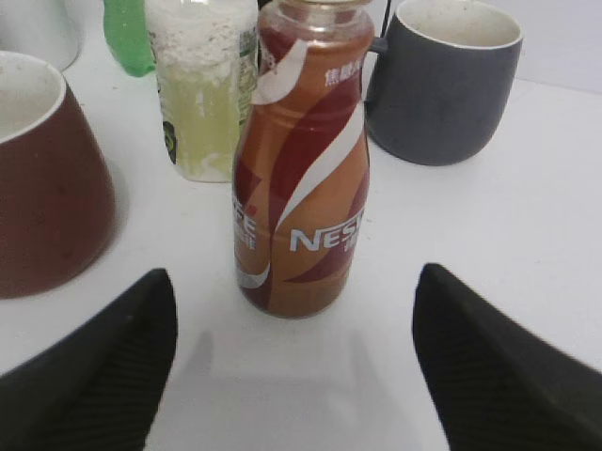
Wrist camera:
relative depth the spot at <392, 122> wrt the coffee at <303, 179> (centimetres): 13.6
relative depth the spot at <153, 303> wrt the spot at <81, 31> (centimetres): -30.6
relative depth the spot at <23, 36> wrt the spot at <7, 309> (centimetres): 11.6
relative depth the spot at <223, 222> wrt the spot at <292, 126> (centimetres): 10.6
